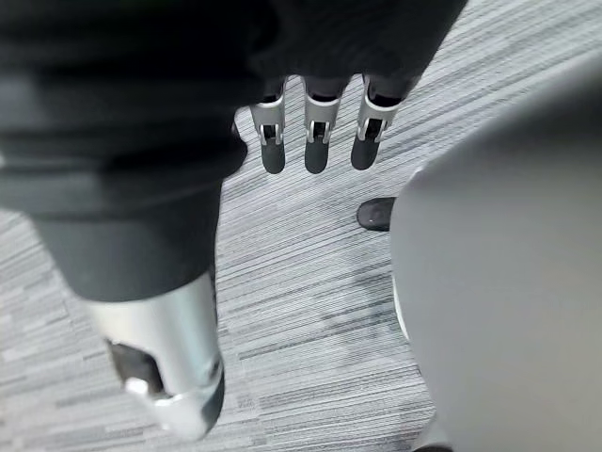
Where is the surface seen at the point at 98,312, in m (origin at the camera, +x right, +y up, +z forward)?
(-0.045, -0.017, 0.066)

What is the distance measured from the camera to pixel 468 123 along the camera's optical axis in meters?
0.500

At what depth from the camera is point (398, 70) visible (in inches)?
2.98

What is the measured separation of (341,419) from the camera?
588 mm

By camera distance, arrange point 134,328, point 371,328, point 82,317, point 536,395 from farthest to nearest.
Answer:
point 82,317
point 371,328
point 536,395
point 134,328

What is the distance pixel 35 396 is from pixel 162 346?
3.793 feet

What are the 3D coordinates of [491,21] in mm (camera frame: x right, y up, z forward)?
(342, 373, 483)

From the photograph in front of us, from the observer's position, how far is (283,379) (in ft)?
2.032

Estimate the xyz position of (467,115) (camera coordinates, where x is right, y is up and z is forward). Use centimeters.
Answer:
(30.6, 21.5, 50.1)

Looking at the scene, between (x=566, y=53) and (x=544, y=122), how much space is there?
0.590 m

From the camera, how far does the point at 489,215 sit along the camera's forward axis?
4.07 inches

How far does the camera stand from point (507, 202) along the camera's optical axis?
97 mm

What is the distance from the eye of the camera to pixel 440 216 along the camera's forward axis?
5.02 inches

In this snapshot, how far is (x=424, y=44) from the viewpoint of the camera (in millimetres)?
69

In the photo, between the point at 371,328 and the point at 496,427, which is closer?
the point at 496,427

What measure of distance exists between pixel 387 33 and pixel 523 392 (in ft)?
0.377

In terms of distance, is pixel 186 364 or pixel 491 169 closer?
pixel 186 364

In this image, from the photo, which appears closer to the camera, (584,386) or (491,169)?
(584,386)

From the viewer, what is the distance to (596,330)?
0.074m

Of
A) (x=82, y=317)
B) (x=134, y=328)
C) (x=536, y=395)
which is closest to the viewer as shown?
(x=134, y=328)

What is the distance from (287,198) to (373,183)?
17.5 cm

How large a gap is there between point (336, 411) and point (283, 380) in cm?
12.5

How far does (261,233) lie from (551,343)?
21.75 inches
